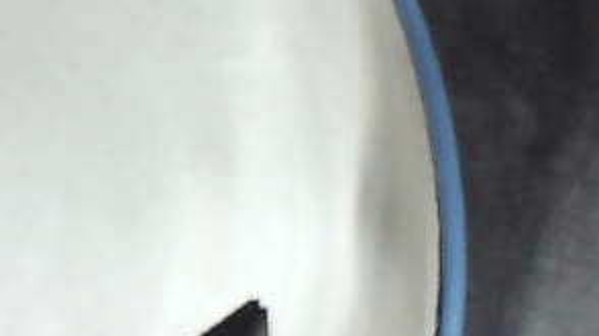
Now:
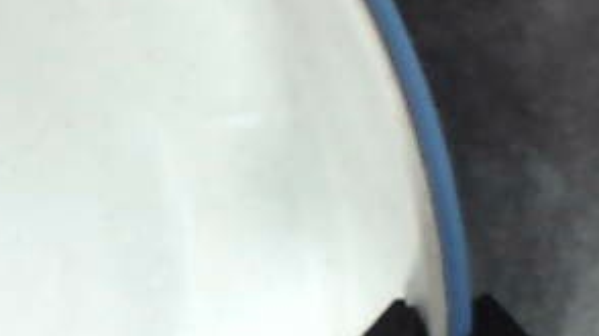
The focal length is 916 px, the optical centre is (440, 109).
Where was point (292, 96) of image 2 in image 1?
[288, 38]
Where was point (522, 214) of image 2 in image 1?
[500, 147]
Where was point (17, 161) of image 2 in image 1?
[25, 103]
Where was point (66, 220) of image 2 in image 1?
[71, 159]
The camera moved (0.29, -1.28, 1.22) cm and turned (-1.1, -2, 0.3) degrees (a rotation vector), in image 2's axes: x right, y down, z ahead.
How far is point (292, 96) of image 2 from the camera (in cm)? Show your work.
In image 1: (288, 38)
Lens distortion: small
Corrected for the turn = (288, 38) rotated by (1.1, 2, -0.3) degrees = (320, 21)
Disparity in y = 21 - 96 = -75 px
Pixels from centre = 21 - 109 = -88 px
Depth = (focal length · move down - pixels from centre · move ahead) / disparity = (916 · (-1.28) - (-88) · 1.22) / (-75) = (-1172.48 - (-107.36)) / (-75) = -1065.12 / (-75) = 14.2 cm
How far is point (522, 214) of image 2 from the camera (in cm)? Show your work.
In image 1: (500, 147)
Lens distortion: small
Corrected for the turn = (500, 147) rotated by (1.1, 2, -0.3) degrees = (532, 129)
Disparity in y = 129 - 214 = -85 px
Pixels from centre = 129 - 109 = 20 px
Depth = (focal length · move down - pixels from centre · move ahead) / disparity = (916 · (-1.28) - 20 · 1.22) / (-85) = (-1172.48 - 24.4) / (-85) = -1196.88 / (-85) = 14.1 cm
